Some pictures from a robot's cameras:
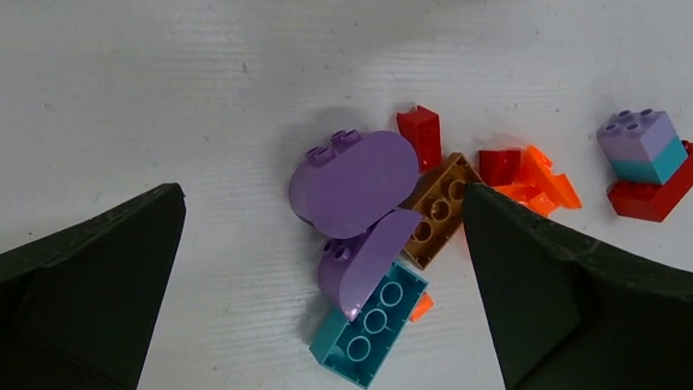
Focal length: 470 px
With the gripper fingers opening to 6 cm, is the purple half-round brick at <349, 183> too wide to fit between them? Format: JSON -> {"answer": false}
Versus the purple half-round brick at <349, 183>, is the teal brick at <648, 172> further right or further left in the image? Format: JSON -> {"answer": "right"}
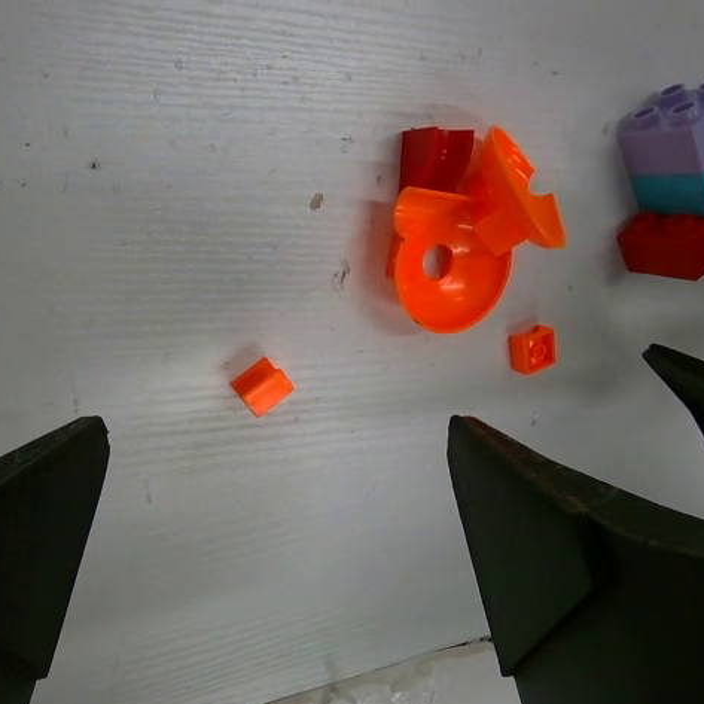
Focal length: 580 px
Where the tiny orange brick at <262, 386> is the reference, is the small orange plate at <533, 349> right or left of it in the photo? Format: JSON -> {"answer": "right"}
